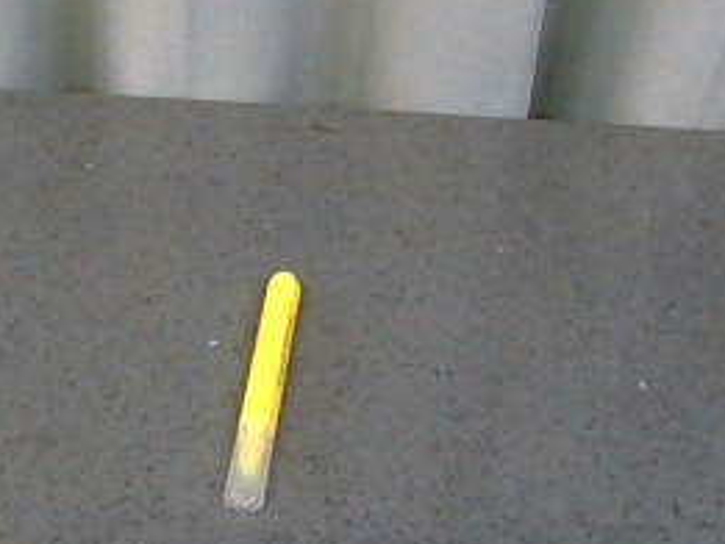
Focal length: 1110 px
> What is the distance between the camera and the spot at (31,448)? Round it. Don't use digits.
Forty-four centimetres.
> Which is at a greater distance from the camera, the spot at (393,259) or the spot at (295,509)?
The spot at (393,259).
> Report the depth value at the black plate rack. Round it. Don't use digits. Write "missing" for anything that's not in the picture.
missing
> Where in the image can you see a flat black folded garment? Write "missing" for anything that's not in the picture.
missing
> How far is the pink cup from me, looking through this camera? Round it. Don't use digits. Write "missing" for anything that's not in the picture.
missing
